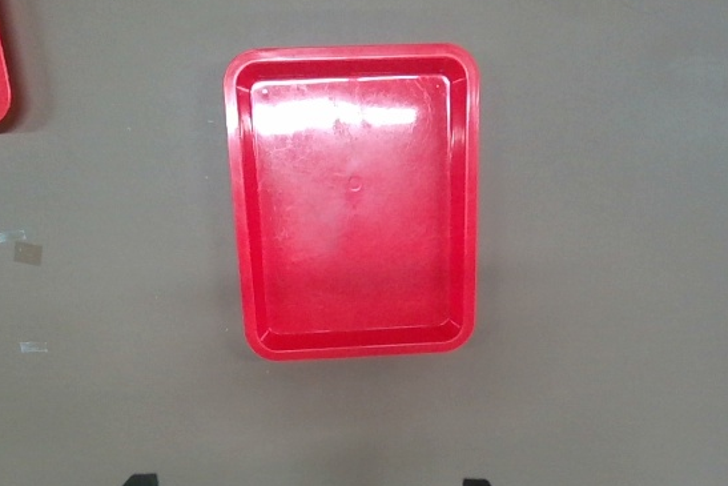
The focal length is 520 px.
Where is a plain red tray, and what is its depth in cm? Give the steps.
Pixel: (353, 140)
Edge pixels: (350, 46), (360, 354)
Size in pixels = √((360 - 350)² + (354 - 46)²) = 308 px
Physical size ≈ 32.6 cm
Distance from the camera = focal length × physical size / size in pixels = 520 × 32.6 / 308 = 55.0 cm
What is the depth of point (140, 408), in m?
0.63
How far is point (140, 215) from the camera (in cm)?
57.7
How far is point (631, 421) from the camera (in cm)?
66.2
